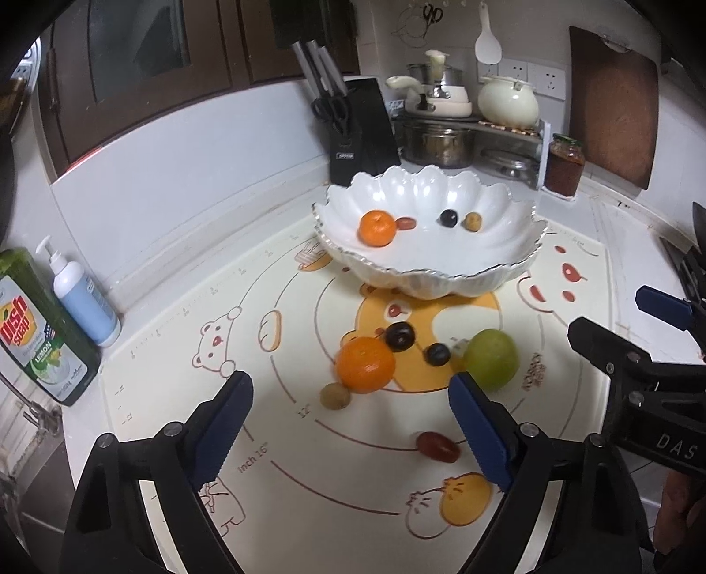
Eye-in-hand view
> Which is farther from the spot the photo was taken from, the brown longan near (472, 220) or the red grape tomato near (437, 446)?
the brown longan
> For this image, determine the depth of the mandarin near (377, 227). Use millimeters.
324 millimeters
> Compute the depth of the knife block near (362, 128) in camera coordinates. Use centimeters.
44.3 centimeters
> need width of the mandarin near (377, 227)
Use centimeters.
4.8 centimeters
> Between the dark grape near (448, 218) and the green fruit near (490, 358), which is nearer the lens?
the green fruit
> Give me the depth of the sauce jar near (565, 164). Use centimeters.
40.7 centimeters
